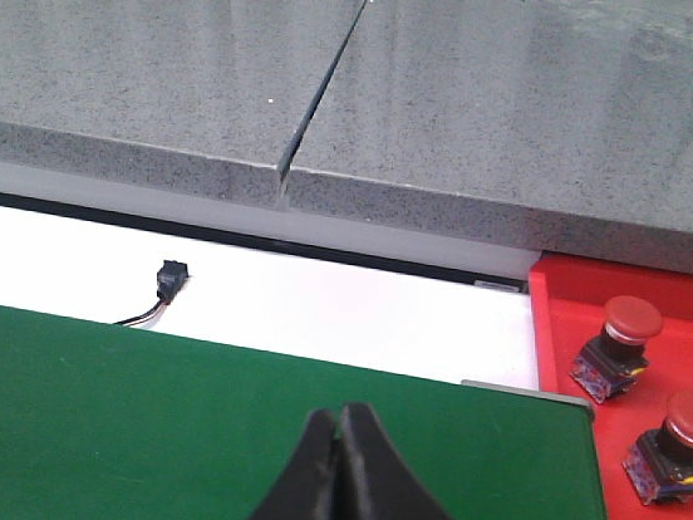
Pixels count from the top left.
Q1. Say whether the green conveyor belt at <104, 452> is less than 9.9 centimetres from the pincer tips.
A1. Nope

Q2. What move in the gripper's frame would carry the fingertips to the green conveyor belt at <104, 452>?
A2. Left by 12.3 centimetres / down by 12.2 centimetres / forward by 17.2 centimetres

